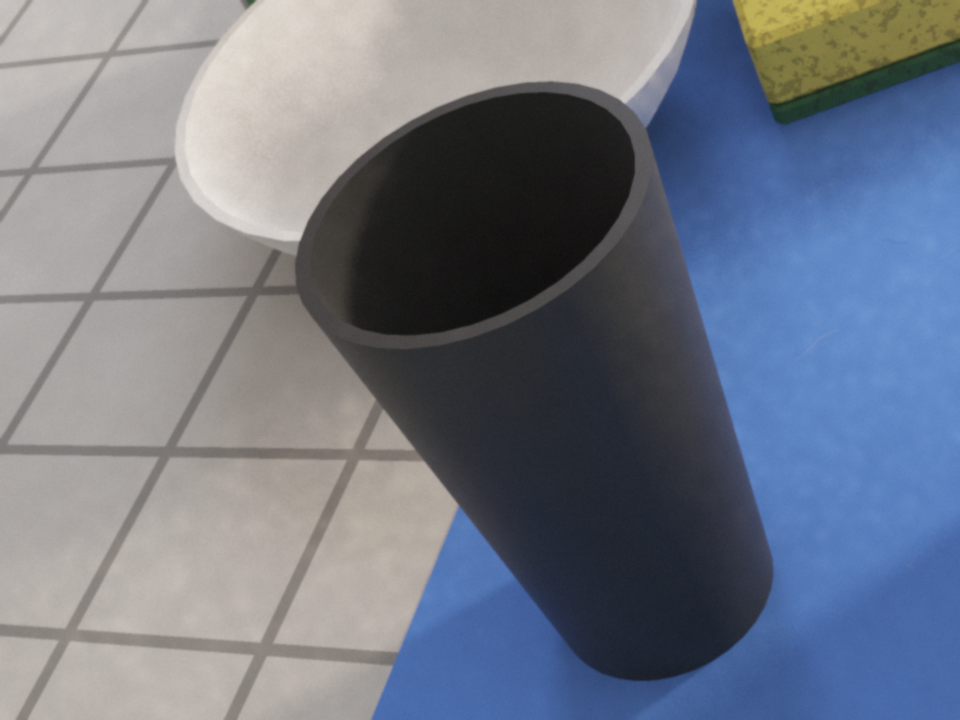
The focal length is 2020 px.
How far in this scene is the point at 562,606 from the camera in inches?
15.44

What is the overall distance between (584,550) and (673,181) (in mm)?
166

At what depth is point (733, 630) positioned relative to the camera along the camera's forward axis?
1.321 ft

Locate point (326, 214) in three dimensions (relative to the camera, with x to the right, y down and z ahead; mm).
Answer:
(-28, -26, 368)

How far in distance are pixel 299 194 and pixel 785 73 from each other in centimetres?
13.7

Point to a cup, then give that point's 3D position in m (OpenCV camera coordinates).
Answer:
(557, 380), at (0.013, 0.003, 0.339)

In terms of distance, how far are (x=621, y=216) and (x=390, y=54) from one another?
25.9cm

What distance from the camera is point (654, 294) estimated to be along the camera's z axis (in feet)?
1.130

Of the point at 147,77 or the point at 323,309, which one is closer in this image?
the point at 323,309

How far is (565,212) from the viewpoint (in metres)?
0.387

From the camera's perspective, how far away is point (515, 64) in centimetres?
57.0

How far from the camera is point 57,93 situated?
2.197ft

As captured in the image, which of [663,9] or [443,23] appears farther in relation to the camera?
[443,23]

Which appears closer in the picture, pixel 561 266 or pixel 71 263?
pixel 561 266

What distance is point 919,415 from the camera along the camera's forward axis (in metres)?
0.429

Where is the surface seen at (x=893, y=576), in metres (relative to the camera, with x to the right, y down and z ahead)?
(0.082, 0.043, 0.402)

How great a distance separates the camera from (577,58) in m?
0.560
